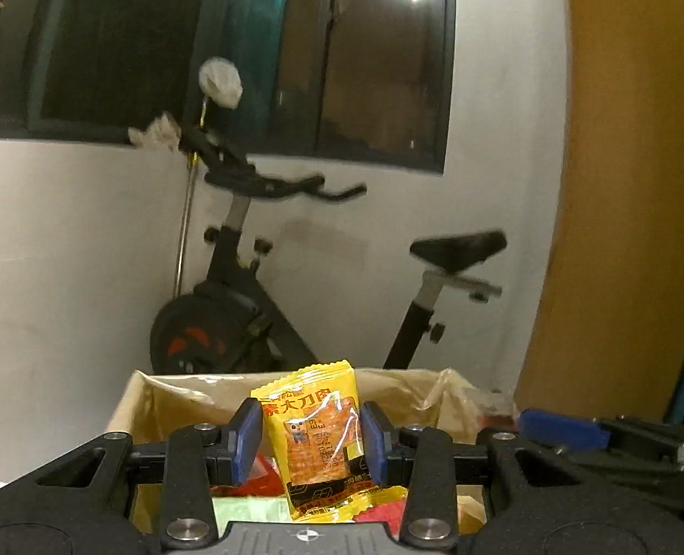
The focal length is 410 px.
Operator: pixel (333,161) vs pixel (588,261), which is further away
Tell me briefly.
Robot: Pixel (333,161), I'd say.
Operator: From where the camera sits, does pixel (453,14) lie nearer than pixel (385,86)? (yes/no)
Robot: Yes.
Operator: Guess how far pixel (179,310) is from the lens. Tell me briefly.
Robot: The camera is 4.0 feet from pixel (179,310).
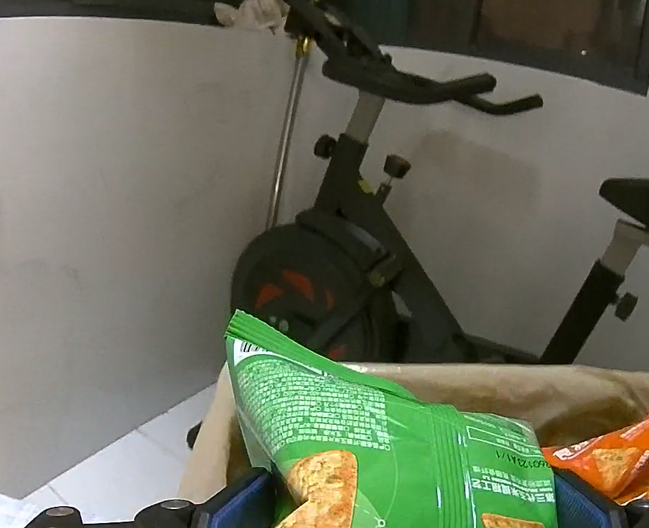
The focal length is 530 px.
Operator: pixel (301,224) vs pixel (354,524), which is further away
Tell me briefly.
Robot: Pixel (301,224), I'd say.
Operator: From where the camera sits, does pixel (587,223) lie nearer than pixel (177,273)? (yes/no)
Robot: Yes.
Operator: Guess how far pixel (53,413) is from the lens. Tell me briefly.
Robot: The camera is 3.4 feet from pixel (53,413).
